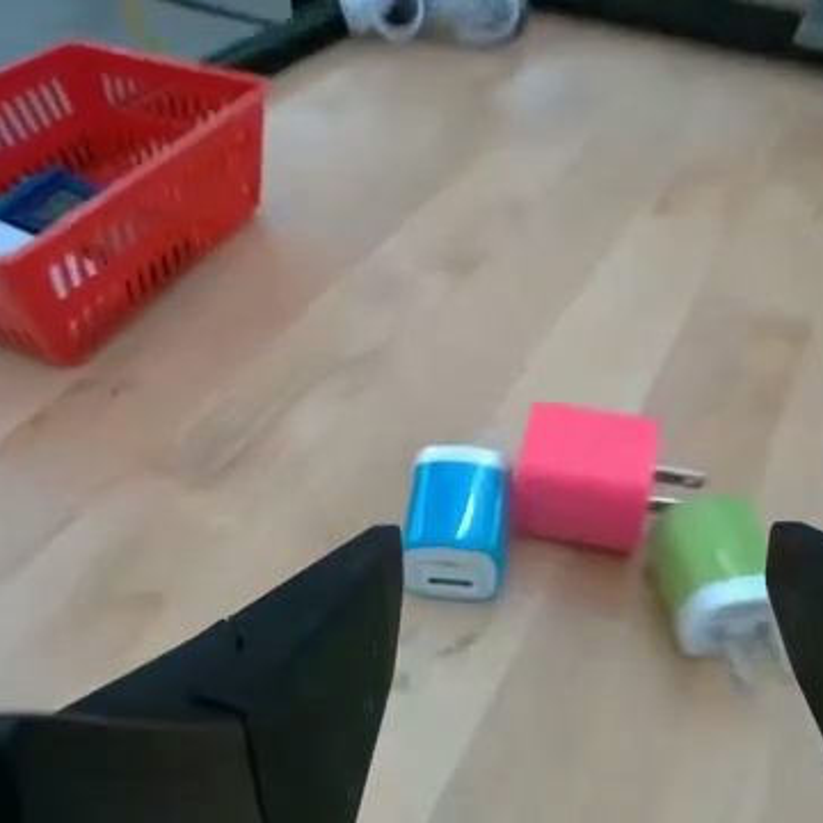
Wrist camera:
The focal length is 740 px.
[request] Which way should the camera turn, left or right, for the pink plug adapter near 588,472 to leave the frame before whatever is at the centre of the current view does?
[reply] left
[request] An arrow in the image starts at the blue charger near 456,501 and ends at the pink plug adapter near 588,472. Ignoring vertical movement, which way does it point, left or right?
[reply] right
